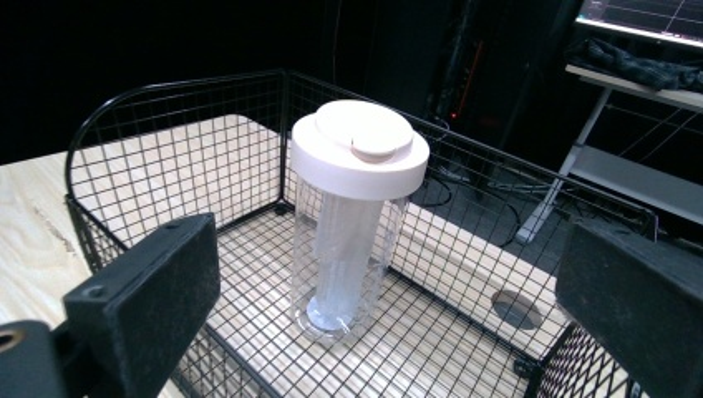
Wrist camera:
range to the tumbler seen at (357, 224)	21.2 cm.
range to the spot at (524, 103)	142.2 cm.
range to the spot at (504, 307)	35.5 cm.
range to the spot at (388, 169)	19.0 cm.
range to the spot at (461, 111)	176.5 cm.
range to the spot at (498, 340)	31.8 cm.
